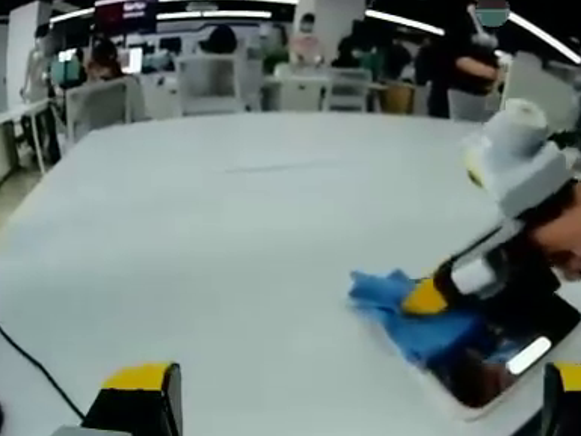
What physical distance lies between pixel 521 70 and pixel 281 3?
284.5cm

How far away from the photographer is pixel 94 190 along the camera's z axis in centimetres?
54.6

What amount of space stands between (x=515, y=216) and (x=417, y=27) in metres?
3.960

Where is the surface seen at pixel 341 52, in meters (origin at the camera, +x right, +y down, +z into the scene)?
(0.506, -1.875, 3.245)

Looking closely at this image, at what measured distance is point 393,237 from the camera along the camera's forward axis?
1.390 feet

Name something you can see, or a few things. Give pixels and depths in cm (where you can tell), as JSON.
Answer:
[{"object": "flat mirror", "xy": [518, 355]}, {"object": "black cable", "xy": [35, 362]}, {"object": "blue cleaning cloth", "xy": [415, 323], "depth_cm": 25.5}, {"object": "big white table", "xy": [231, 249], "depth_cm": 39.1}]

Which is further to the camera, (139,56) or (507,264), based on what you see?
(139,56)

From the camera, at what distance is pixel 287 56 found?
3.254 metres

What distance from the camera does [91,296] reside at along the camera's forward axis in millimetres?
304

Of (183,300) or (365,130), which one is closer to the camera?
(183,300)

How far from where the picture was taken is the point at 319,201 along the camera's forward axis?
20.31 inches

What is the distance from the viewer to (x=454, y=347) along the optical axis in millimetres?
230

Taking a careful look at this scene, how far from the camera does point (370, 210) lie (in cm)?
49.6

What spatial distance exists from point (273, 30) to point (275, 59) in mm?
335

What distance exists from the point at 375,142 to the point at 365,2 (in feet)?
10.299

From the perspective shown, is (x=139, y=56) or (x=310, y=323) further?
(x=139, y=56)

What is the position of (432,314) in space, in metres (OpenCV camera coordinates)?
(0.122, 0.085, 0.252)

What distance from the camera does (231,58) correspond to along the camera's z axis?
6.160ft
